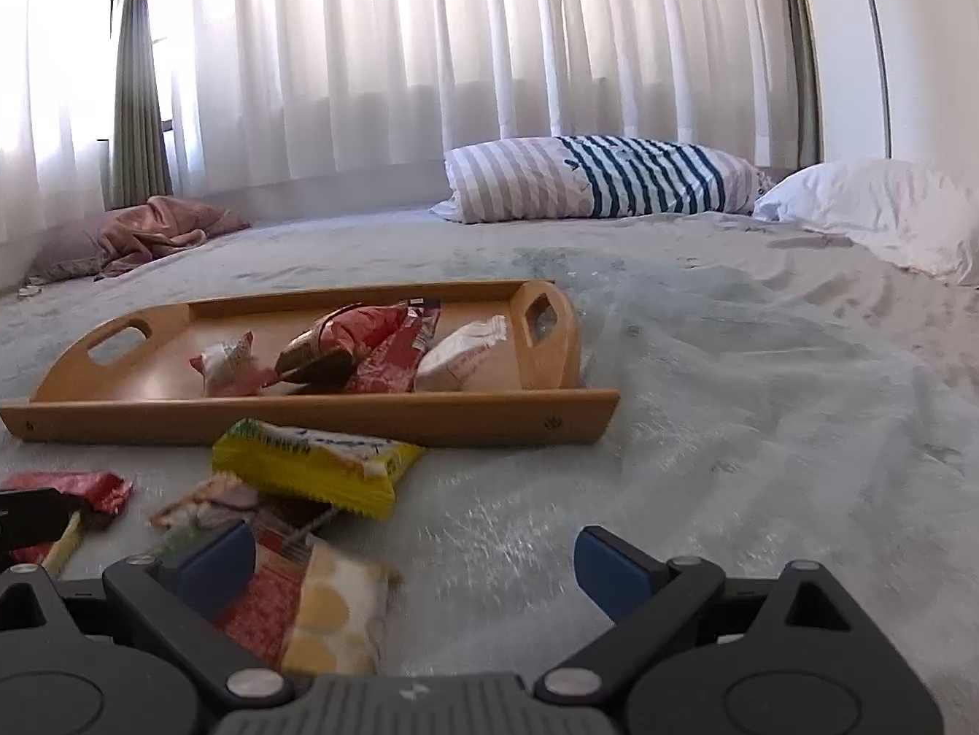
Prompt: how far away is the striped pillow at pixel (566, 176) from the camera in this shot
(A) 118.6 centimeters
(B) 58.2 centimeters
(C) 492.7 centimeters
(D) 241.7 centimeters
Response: A

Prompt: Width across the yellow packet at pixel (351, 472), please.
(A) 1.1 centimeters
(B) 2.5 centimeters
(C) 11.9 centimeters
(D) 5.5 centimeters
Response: B

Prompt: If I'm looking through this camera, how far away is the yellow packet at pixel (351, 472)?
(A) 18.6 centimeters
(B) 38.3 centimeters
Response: A

